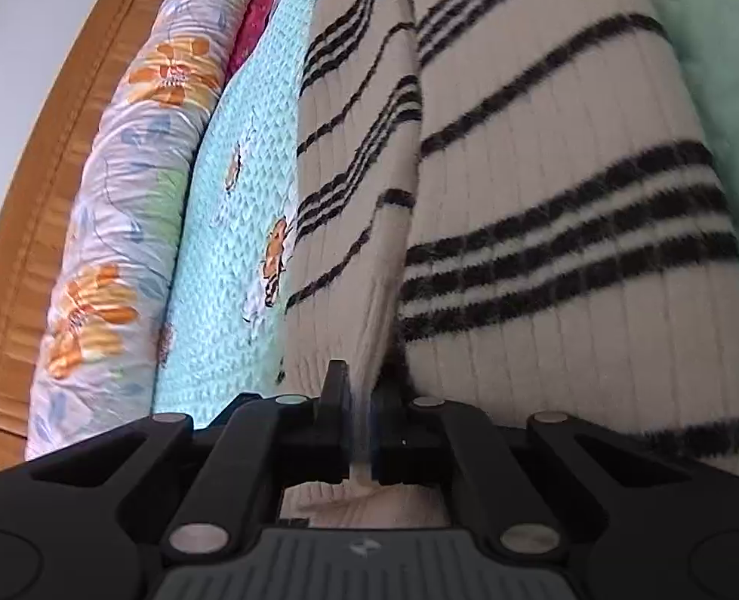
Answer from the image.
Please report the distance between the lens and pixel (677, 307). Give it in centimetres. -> ~8.4 cm.
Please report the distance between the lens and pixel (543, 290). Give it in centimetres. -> ~11.1 cm.
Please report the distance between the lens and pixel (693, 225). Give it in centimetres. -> ~8.5 cm.
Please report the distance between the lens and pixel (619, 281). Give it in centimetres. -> ~9.6 cm.
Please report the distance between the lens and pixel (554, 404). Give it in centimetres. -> ~10.4 cm.
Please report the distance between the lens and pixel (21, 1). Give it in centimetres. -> ~147.3 cm.
